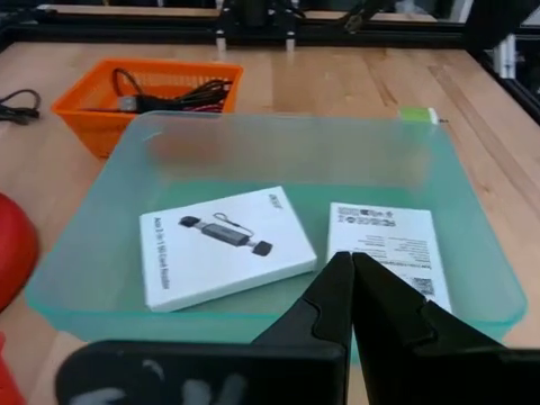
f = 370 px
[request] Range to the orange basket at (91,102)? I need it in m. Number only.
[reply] 0.371
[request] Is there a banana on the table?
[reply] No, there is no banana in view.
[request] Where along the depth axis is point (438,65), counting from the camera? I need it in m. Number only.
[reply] 0.532
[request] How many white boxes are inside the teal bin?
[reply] Two white boxes.
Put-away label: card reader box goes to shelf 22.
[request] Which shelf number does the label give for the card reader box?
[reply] Shelf 22.
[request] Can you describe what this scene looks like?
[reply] A translucent teal bin holding two white product boxes sits on a wooden table. Behind it is an orange basket with black cables inside, and part of a red object shows at the left edge. A black gripper reaches in from the bottom of the view.
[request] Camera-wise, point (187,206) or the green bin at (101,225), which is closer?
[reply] green bin at (101,225)
